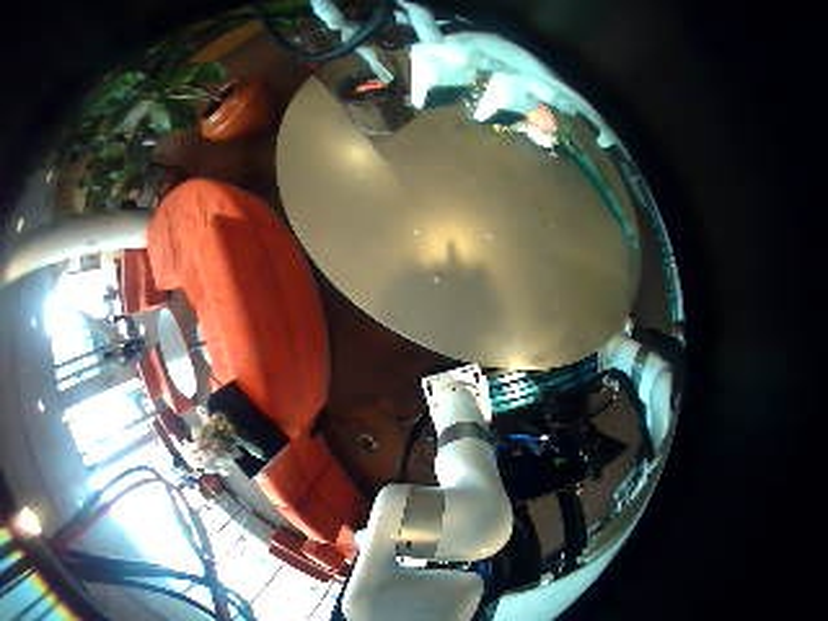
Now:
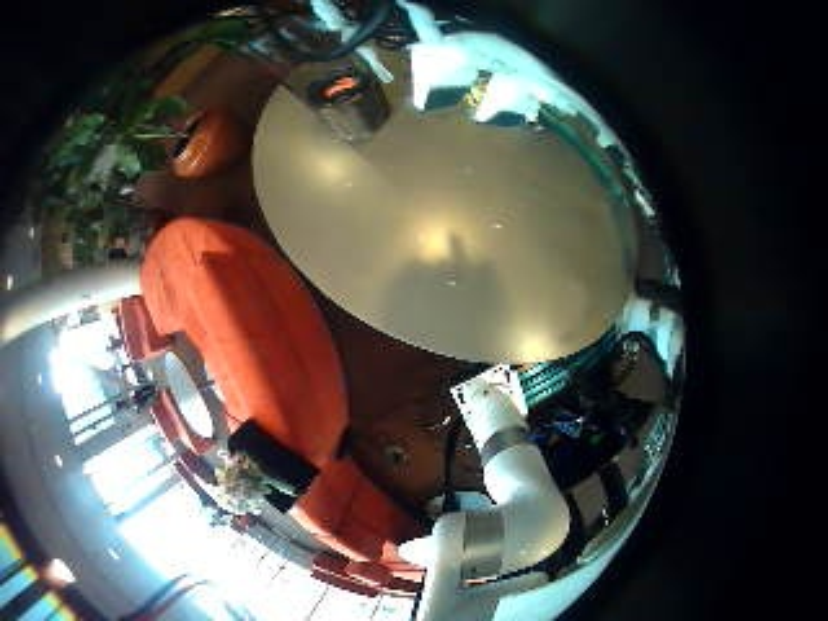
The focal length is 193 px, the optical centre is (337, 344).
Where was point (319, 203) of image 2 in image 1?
[330, 187]
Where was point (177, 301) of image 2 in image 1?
[180, 258]
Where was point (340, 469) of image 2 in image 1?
[311, 446]
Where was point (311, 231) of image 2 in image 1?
[319, 211]
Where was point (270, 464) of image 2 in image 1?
[245, 426]
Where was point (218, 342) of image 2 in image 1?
[214, 304]
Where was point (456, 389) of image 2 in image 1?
[426, 381]
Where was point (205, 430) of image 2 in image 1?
[188, 391]
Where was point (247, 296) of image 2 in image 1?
[250, 263]
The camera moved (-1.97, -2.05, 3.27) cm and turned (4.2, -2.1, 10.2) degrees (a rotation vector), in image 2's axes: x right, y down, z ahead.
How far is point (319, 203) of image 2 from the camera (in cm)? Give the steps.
Match in image 1: (330, 187)
Lens distortion: too large to triangulate
Estimated depth ≈ 28.5 cm
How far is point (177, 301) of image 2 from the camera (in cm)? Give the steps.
Match in image 1: (180, 258)
Lens distortion: too large to triangulate
Estimated depth ≈ 116.5 cm
